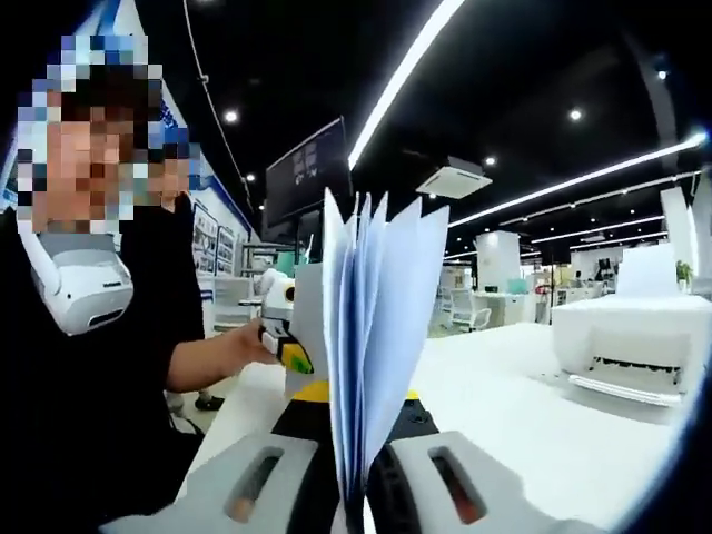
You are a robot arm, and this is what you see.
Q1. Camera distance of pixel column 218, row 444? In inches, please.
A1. Approx. 7.3 in.

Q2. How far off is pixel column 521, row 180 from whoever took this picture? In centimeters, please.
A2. Approx. 320.0 cm.

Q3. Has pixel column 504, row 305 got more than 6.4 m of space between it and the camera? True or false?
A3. False.

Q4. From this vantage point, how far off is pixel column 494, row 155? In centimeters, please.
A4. Approx. 272.6 cm.

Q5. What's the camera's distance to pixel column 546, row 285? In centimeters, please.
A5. Approx. 297.4 cm.

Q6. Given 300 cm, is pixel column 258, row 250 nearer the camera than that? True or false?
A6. False.

